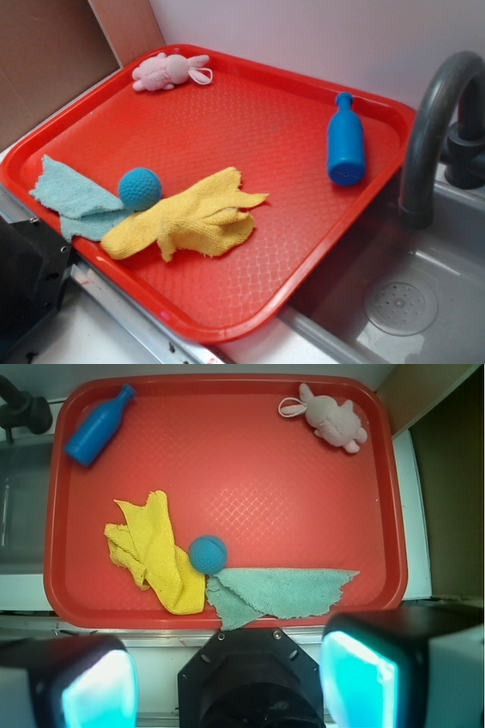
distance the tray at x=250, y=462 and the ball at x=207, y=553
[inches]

about 5.0 inches

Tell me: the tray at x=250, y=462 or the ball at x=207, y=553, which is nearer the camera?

the ball

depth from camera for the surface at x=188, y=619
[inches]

about 10.4 inches

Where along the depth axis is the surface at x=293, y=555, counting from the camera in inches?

about 11.6 inches

